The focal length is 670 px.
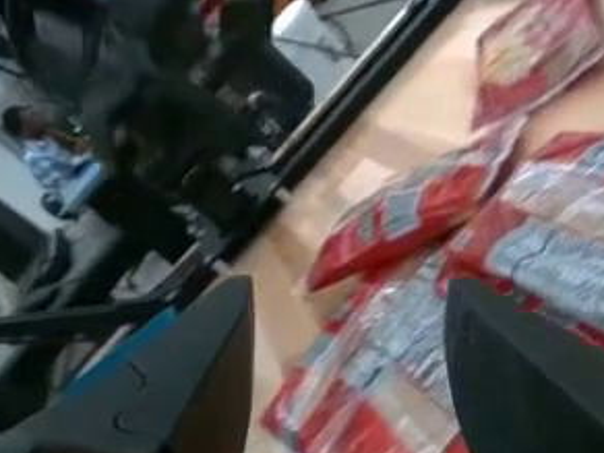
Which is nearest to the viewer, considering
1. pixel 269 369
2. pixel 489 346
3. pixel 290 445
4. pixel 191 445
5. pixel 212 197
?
pixel 191 445

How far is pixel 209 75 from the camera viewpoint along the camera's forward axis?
0.494m

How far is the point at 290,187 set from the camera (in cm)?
84.2

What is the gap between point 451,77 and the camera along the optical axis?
68.9 centimetres

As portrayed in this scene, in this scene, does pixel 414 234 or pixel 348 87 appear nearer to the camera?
pixel 414 234

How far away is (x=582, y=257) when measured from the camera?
29.4cm

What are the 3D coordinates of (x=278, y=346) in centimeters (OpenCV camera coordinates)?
(-2.1, 10.3, 58.1)

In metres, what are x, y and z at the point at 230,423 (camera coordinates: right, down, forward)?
(-0.009, 0.024, 0.084)

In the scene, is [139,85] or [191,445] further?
[139,85]

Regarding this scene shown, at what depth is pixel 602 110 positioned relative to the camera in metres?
0.445

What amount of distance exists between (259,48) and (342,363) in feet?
0.782

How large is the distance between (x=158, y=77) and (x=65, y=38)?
0.261ft

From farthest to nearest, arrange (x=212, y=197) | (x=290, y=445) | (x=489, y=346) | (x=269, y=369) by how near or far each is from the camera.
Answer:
(x=212, y=197), (x=269, y=369), (x=290, y=445), (x=489, y=346)

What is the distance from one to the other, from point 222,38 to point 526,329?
1.465 feet

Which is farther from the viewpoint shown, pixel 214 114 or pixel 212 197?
pixel 212 197

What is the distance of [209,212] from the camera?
0.813 m

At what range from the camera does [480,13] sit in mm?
750

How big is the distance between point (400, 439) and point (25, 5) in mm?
366

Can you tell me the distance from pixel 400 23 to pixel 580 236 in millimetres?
614

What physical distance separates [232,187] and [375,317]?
430 mm

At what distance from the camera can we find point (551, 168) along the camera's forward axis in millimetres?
372

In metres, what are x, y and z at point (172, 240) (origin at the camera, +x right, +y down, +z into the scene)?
(-0.249, 0.027, 1.281)

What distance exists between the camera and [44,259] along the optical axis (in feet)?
4.887
